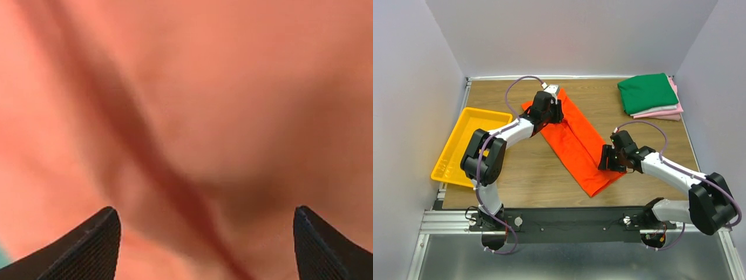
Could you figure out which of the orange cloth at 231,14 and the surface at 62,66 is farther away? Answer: surface at 62,66
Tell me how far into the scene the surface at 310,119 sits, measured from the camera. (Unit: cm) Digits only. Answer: 15.1
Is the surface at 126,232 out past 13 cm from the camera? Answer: Yes.
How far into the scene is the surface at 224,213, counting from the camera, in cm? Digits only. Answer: 18.0
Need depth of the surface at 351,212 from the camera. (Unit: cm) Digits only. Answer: 15.9
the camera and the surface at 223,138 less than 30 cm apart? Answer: Yes.
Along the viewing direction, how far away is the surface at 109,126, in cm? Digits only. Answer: 18.3
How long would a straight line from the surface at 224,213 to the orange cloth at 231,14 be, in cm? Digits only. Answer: 7.6
